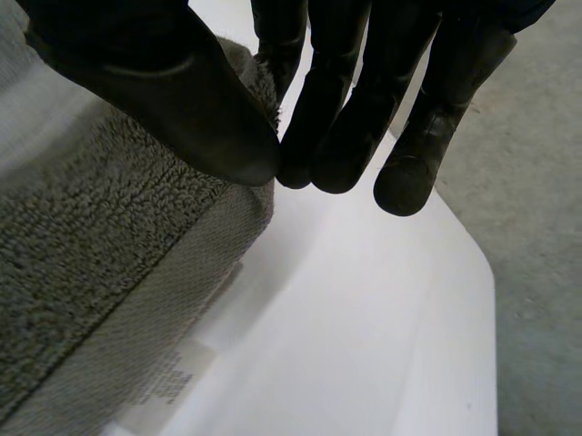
How much distance lies between the surface at (452, 381) and the grey floor at (546, 219), point to point?
~32.4 cm
What's the range from the camera to the surface at (476, 407)?
~34.0 cm
Please tell me the depth of the grey floor at (546, 219) as seen from the camera.
~51.4 cm
Looking at this photo, would you say the surface at (458, 250) is nearer to the camera than the surface at (272, 297)?
nope
distance camera the surface at (469, 340)
~39.1 cm
